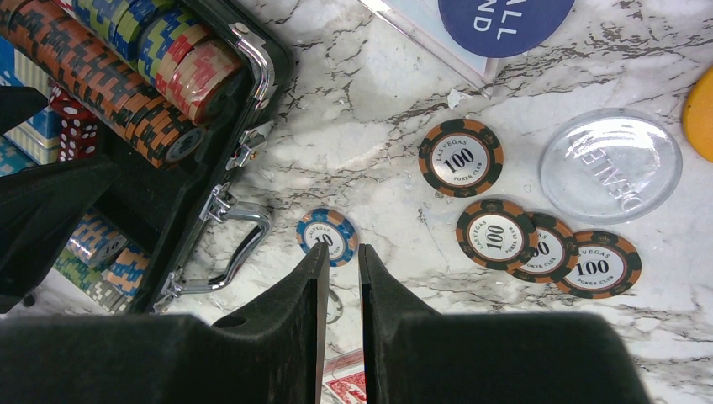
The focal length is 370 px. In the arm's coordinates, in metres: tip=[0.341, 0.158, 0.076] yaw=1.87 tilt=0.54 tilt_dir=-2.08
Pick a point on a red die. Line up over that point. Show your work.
Red die: at (67, 107)
Where the gripper would land: (392, 187)
Error right in the picture ≈ -0.200 m
Error up in the picture ≈ 0.036 m
Picture right, in the arm's axes = (cos(yaw), sin(yaw)) = (cos(1.87), sin(1.87)) = (-0.295, 0.956)
Picture up, in the arm's axes = (-sin(yaw), cos(yaw)) = (-0.956, -0.295)
Move = error right × picture right + error up × picture up = -0.200 × (-0.295, 0.956) + 0.036 × (-0.956, -0.295) = (0.025, -0.202) m
Target = tip + move = (0.341, 0.158) + (0.025, -0.202) = (0.366, -0.044) m
Distance to move = √(0.025² + (-0.202)²) = 0.204 m
Lined up already (within 0.02 m)? 0.204 ≥ 0.02, so no
